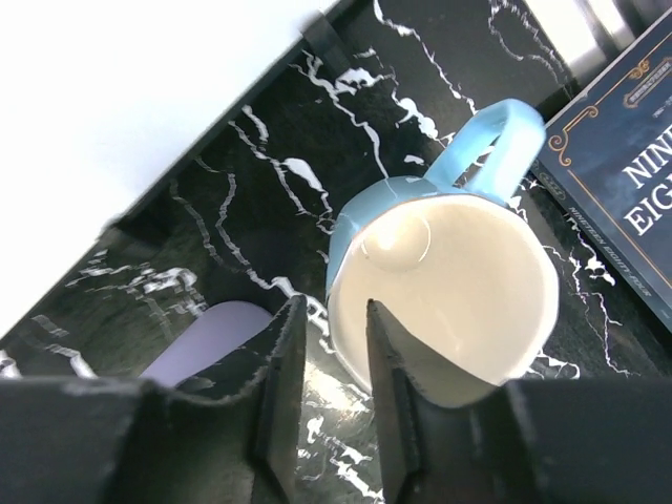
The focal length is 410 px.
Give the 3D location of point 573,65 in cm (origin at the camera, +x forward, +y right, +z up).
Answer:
(22.6, 13.0, 10.6)

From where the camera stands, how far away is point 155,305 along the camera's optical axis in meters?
0.260

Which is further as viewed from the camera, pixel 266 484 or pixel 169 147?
pixel 169 147

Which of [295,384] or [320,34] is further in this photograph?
[320,34]

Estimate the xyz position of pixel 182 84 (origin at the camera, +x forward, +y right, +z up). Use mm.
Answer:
(188, -73, 79)

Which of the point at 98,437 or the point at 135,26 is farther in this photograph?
the point at 135,26

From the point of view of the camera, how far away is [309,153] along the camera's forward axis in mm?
236

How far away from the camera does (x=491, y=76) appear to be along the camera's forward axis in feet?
0.743

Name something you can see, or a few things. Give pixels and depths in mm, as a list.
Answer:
- table [242,210]: 244 mm

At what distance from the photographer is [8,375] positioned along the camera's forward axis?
0.890 ft

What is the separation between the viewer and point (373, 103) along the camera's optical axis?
0.229 metres

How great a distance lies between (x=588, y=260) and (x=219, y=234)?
233 millimetres

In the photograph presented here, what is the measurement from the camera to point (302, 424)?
11.49 inches

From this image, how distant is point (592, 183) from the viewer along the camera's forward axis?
0.214m

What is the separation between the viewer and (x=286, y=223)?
0.812 feet

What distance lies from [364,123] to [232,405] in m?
0.207

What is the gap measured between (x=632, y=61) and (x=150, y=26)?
0.779 ft

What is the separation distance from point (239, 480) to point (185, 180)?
20.7 centimetres
